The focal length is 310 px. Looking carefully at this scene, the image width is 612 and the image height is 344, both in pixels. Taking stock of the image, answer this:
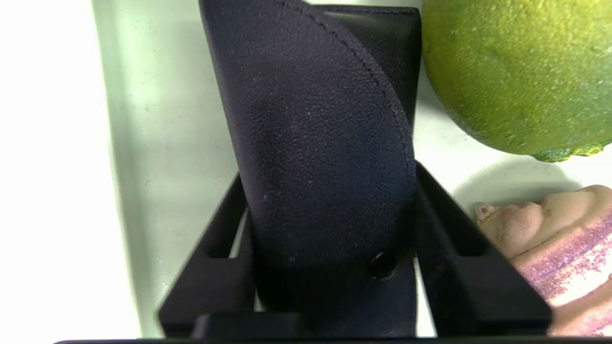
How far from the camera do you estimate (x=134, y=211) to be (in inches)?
5.35

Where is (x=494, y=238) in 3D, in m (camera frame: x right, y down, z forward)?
(0.072, 0.024, 0.116)

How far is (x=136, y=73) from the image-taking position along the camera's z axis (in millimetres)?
123

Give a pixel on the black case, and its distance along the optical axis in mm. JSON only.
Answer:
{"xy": [310, 119], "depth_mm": 87}

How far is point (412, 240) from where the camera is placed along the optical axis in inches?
4.14

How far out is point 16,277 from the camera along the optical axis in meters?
0.151

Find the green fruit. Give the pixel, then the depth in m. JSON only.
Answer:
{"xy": [517, 71], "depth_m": 0.075}

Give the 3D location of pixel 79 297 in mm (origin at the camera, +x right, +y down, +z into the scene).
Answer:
(-112, 61, 151)

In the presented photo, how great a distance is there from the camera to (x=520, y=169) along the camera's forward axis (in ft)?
0.392

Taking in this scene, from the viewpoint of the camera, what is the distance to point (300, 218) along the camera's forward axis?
0.094 meters

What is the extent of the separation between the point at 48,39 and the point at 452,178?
0.175 metres

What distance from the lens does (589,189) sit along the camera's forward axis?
4.16 inches

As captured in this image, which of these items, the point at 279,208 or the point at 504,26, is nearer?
the point at 504,26

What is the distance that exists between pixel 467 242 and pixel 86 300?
0.566 feet

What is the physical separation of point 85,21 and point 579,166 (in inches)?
8.03

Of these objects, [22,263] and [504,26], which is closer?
[504,26]

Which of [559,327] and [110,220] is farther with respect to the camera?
[110,220]

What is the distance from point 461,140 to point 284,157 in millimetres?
74

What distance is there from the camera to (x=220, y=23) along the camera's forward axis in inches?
3.27
